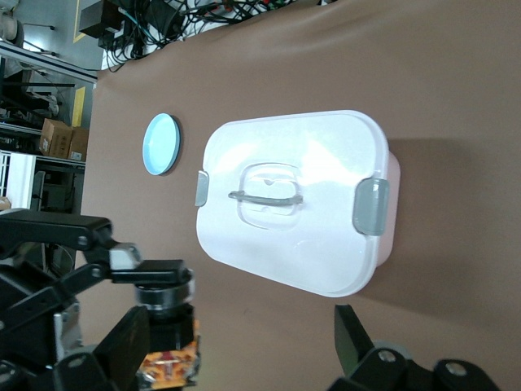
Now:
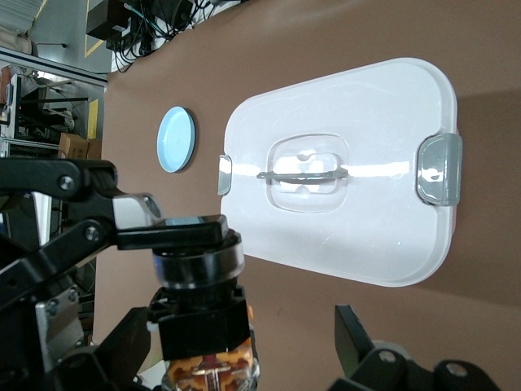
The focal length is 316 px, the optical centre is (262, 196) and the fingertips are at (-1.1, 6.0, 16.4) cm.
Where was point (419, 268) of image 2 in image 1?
[350, 283]
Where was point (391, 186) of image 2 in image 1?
[334, 216]
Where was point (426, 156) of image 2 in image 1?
[362, 195]
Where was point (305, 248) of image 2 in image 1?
[266, 260]
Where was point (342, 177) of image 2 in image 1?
[298, 203]
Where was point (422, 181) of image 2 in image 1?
[357, 214]
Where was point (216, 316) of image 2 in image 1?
[172, 327]
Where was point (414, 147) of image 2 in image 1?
[353, 186]
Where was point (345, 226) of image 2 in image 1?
[298, 244]
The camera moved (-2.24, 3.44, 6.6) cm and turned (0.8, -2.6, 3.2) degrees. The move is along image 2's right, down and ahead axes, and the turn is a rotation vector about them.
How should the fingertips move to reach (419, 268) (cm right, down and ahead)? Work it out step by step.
In image 1: (350, 283)
Lens distortion: small
With the camera's turn undone = (350, 283) rotated by (-0.8, 2.6, -3.2) degrees = (371, 283)
Shift in x = 371 - 419 = -48 px
Pixels from centre = 371 - 262 = 109 px
Depth = (focal length · move right - pixels from centre · move ahead) / shift = (316 · (-2.24) - 109 · 6.6) / (-48) = (-707.84 - 719.4) / (-48) = -1427.24 / (-48) = 29.7 cm
Right of the camera ≈ 14.9 cm
Down from the camera ≈ 6.8 cm
From the fingertips = (right, down, depth) - fingertips = (14.9, 6.8, 29.7) - (-1.1, 6.0, 16.4) = (16.0, 0.8, 13.3) cm
Between the fingers? no
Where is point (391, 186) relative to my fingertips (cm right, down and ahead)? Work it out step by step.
In image 1: (334, 216)
Lens distortion: small
With the camera's turn undone = (334, 216) rotated by (-0.8, 2.6, -3.2) degrees = (350, 216)
Shift in x = 350 - 391 = -41 px
Pixels from centre = 350 - 262 = 88 px
Depth = (focal length · move right - pixels from centre · move ahead) / shift = (316 · (-2.24) - 88 · 6.6) / (-41) = (-707.84 - 580.8) / (-41) = -1288.64 / (-41) = 31.4 cm
Right of the camera = (x - centre x) · depth / focal length = (391 - 262) · 31.4 / 316 = 12.8 cm
Down from the camera = (y - centre y) · depth / focal length = (186 - 196) · 31.4 / 316 = -1.0 cm
From the fingertips = (right, down, depth) - fingertips = (12.8, -1.0, 31.4) - (-1.1, 6.0, 16.4) = (13.9, -7.0, 15.0) cm
Between the fingers? no
